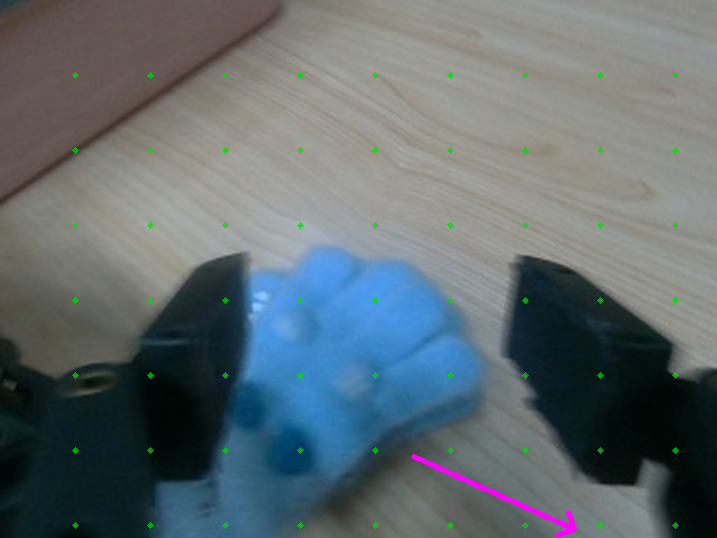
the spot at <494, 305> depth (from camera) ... 0.177 metres.
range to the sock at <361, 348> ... 0.154 metres.
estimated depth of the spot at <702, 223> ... 0.189 metres.
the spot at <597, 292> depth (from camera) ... 0.084 metres.
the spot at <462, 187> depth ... 0.210 metres.
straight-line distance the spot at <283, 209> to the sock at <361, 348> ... 0.085 metres.
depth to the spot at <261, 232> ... 0.207 metres.
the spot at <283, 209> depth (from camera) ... 0.212 metres.
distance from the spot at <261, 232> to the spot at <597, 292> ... 0.149 metres.
